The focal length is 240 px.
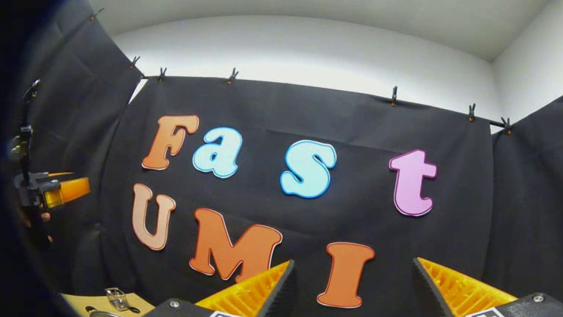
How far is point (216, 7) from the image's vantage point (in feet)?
8.171

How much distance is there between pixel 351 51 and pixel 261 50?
96.0cm

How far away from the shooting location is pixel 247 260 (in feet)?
2.476

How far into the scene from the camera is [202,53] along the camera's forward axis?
2.370m

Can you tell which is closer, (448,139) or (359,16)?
(448,139)

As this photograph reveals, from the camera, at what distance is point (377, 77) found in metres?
2.011

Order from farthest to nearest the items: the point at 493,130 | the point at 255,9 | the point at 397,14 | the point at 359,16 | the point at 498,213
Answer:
the point at 255,9 > the point at 359,16 > the point at 397,14 > the point at 493,130 > the point at 498,213

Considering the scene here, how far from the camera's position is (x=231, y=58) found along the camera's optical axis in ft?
7.466

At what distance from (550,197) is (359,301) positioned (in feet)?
2.492

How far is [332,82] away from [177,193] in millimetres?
1758

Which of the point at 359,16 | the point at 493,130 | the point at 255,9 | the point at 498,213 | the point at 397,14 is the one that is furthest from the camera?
the point at 255,9

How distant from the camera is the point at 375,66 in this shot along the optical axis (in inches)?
80.75

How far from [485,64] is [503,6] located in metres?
0.953

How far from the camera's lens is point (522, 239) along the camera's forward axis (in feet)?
1.390

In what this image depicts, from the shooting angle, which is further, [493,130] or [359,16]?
[359,16]

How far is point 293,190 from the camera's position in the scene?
2.640 feet

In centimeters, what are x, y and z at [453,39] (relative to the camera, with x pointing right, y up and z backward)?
(184.0, 162.7, -182.7)

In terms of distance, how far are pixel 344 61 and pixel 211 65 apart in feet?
4.622

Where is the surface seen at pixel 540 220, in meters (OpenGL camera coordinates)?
(0.786, -0.241, -0.366)

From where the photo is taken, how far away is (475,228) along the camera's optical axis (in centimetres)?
58.9

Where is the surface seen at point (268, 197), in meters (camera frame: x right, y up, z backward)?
(-0.050, -0.153, -0.821)

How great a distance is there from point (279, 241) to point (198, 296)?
19.68 inches
